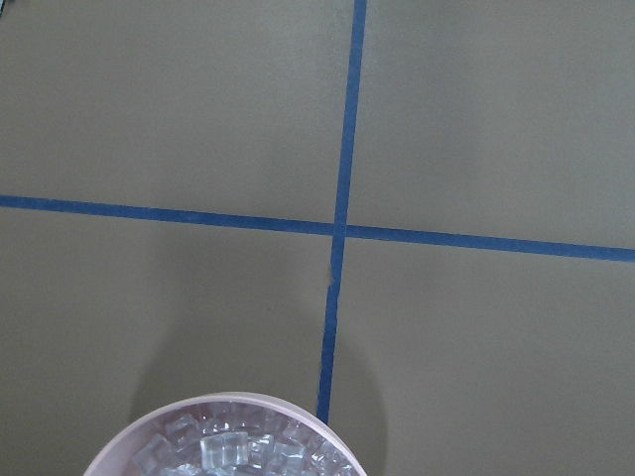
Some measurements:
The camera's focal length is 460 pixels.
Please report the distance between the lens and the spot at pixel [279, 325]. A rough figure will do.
37 cm
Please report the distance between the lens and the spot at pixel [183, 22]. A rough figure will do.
39 cm
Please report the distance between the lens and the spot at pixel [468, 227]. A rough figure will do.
37 cm
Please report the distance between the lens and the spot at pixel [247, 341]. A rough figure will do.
37 cm
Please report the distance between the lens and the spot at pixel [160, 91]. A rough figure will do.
39 cm
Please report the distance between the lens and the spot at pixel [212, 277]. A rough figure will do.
38 cm
